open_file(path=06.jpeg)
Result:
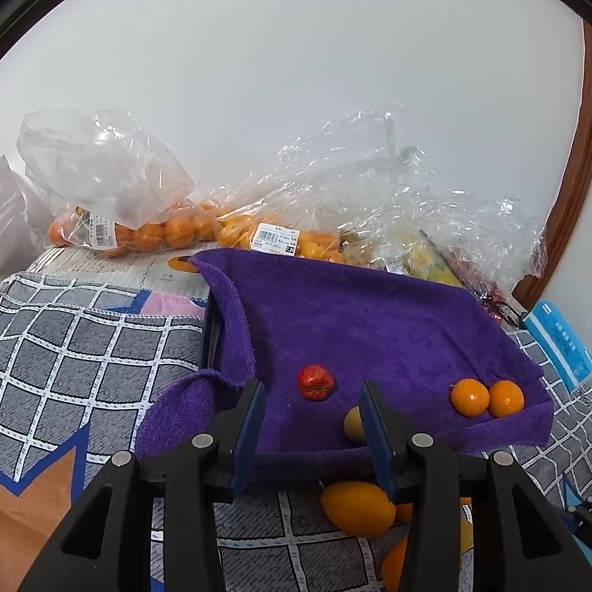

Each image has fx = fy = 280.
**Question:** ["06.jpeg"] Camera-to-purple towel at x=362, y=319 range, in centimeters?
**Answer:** 28.5

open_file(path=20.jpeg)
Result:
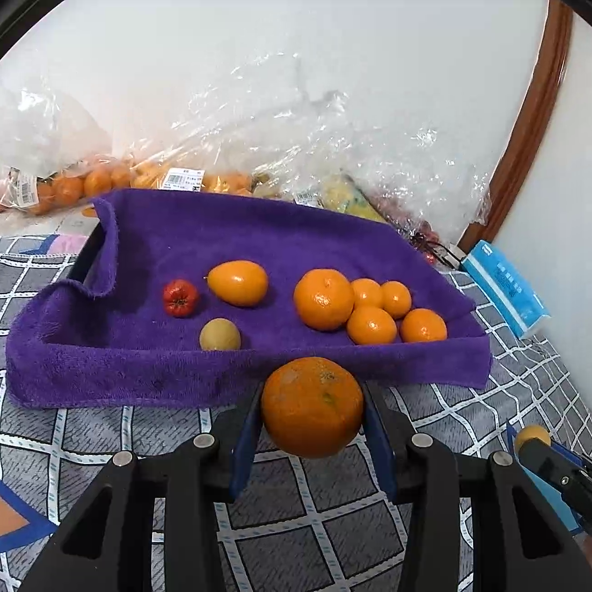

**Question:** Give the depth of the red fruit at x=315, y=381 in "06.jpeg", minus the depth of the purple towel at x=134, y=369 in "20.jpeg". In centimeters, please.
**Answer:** 7.7

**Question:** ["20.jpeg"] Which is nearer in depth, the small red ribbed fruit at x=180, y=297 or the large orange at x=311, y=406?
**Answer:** large orange

